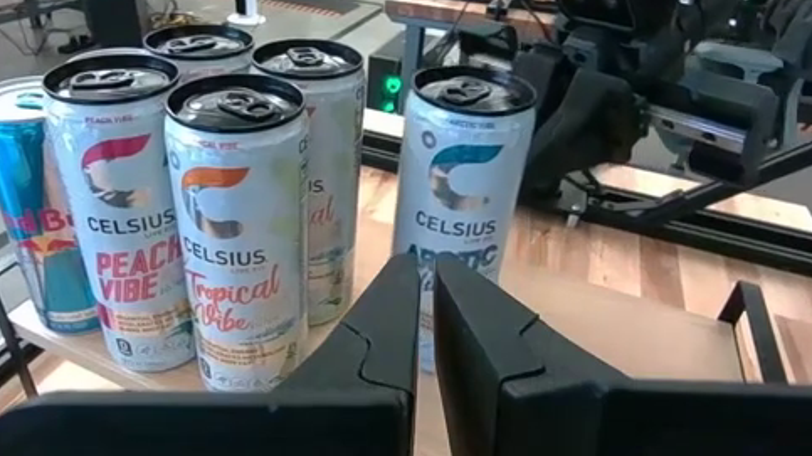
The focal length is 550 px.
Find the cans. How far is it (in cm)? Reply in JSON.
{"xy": [232, 217], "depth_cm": 21.1}
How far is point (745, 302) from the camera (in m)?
0.314
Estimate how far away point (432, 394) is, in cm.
28.8
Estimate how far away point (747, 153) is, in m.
0.256
